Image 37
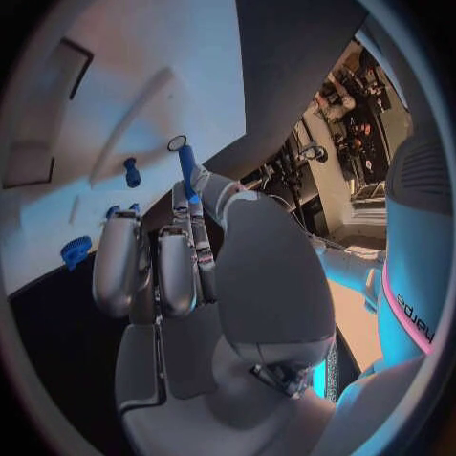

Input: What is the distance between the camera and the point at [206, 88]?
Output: About 0.083 metres.
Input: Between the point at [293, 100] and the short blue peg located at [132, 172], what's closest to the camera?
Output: That would be the short blue peg located at [132, 172].
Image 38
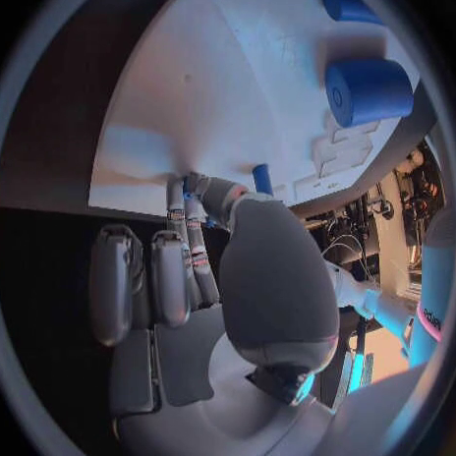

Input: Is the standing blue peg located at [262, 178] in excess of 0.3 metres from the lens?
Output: No.
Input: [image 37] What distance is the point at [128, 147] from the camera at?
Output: 0.081 metres from the camera.
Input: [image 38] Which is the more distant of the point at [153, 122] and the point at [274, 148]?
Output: The point at [274, 148] is more distant.
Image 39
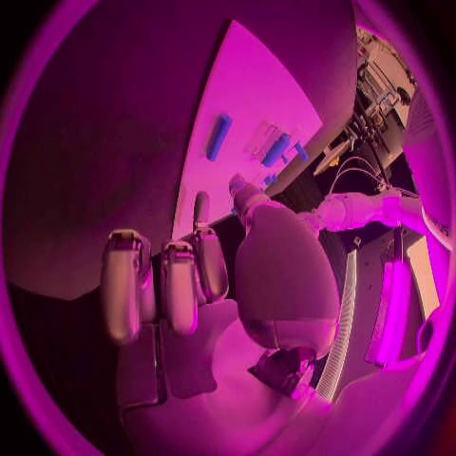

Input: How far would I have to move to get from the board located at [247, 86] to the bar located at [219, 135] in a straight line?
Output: 0.057 metres
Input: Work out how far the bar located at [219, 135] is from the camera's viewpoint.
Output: That's 0.129 metres.
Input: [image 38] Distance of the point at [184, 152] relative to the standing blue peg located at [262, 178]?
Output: 0.074 metres
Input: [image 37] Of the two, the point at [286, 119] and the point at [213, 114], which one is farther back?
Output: Looks like the point at [286, 119].
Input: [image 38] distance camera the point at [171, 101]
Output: Estimated at 0.059 metres.
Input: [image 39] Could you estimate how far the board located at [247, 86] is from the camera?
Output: Somewhere near 0.106 metres.
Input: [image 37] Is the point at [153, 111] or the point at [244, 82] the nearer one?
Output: The point at [153, 111] is nearer the lens.
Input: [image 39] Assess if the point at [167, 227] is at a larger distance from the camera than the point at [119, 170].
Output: Yes.
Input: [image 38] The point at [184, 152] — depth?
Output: Somewhere near 0.101 metres.
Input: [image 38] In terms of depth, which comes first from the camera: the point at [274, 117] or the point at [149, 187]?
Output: The point at [274, 117] is closer.
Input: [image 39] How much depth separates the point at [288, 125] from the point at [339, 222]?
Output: It's 0.124 metres farther away.
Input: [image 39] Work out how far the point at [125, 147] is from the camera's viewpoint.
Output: It's about 0.092 metres away.
